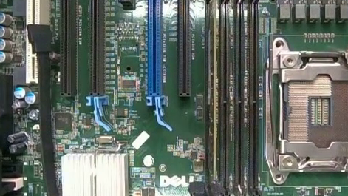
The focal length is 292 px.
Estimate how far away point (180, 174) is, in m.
0.21
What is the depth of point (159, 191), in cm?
21.0
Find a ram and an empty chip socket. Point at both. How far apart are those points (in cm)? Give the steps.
Ram: pixel (211, 82), depth ≈ 20.8 cm
Empty chip socket: pixel (320, 107), depth ≈ 20.7 cm
Gap in the image plane ≈ 8.0 cm
Depth gap = 20.8 − 20.7 = 0.1 cm
Straight-line distance = √(gap in the image plane² + depth gap²) = √(8.0² + 0.1²) = 8.0 cm
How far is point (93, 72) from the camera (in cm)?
20.3
